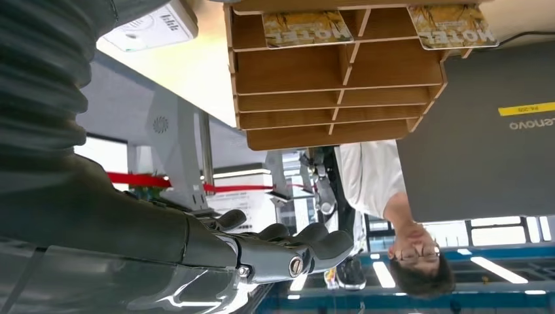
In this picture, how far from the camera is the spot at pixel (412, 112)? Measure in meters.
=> 0.315 meters.
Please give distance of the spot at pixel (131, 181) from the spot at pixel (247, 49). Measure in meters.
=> 1.249 meters.
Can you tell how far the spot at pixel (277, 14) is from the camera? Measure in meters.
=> 0.194 meters.
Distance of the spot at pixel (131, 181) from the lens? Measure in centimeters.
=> 127.5 centimeters.
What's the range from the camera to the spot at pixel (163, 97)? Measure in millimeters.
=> 1511 millimeters.
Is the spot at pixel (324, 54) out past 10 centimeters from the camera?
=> Yes.
